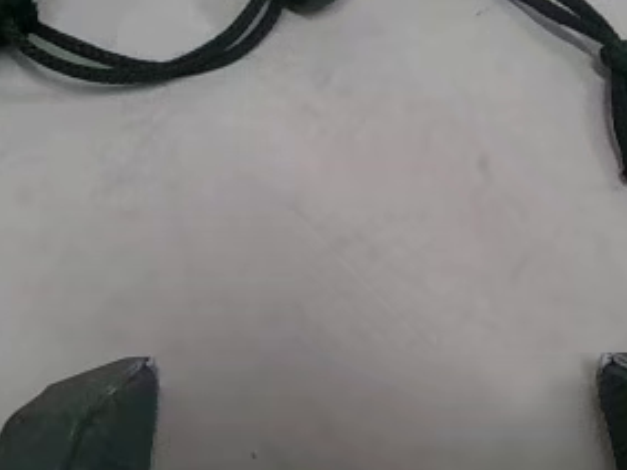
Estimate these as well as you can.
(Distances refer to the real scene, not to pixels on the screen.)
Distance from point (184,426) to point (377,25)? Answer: ~7.0 centimeters
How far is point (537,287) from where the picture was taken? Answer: ~11.4 centimeters
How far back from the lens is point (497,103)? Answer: ~13.2 centimeters
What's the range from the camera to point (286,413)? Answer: ~10.3 centimeters
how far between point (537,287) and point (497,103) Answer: ~3.1 centimeters
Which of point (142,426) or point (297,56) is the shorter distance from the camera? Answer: point (142,426)
